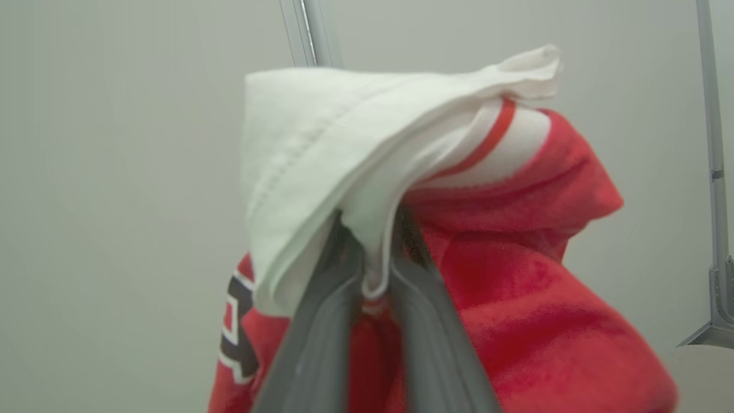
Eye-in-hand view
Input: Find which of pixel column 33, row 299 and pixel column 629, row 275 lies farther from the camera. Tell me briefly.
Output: Pixel column 629, row 275 is deeper.
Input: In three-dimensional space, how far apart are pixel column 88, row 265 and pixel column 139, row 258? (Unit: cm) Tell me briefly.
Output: It comes to 5.0 cm.
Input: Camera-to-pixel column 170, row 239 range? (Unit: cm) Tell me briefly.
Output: Pixel column 170, row 239 sits about 44.9 cm away.
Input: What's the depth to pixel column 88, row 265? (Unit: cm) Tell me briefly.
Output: Estimated at 41.9 cm.
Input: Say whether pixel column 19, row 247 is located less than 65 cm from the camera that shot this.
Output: Yes.
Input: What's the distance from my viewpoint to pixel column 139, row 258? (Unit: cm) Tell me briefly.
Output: The camera is 43.7 cm from pixel column 139, row 258.
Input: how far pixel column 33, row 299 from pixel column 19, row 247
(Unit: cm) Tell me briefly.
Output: Around 5.8 cm, point to point.
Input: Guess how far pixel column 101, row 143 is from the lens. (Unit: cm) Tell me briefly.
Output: 41.5 cm from the camera.
